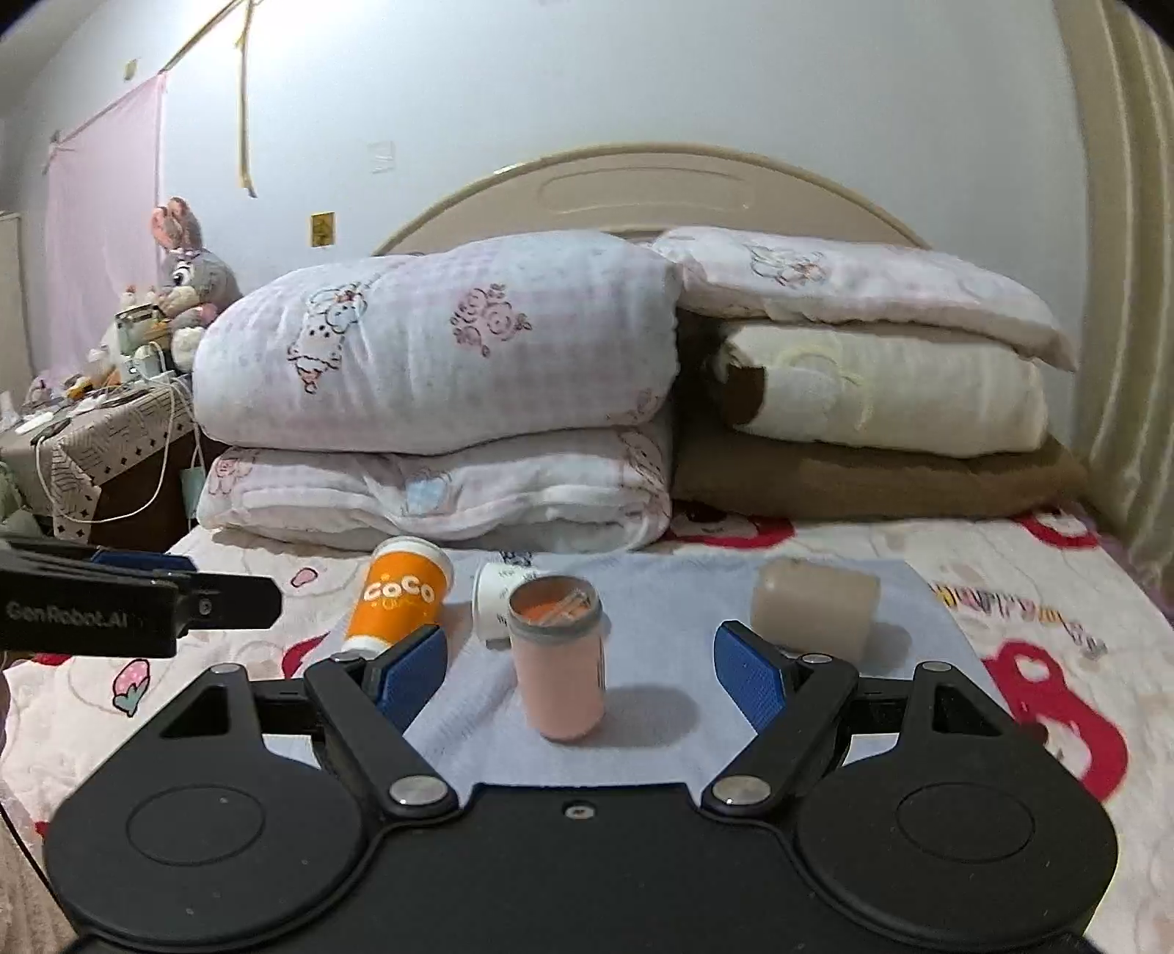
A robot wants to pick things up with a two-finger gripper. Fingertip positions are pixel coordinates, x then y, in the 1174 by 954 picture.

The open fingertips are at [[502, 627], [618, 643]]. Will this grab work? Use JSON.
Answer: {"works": true}

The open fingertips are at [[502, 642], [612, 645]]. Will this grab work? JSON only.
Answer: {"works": true}

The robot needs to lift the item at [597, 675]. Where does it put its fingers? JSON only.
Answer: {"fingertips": [[497, 641], [616, 629]]}

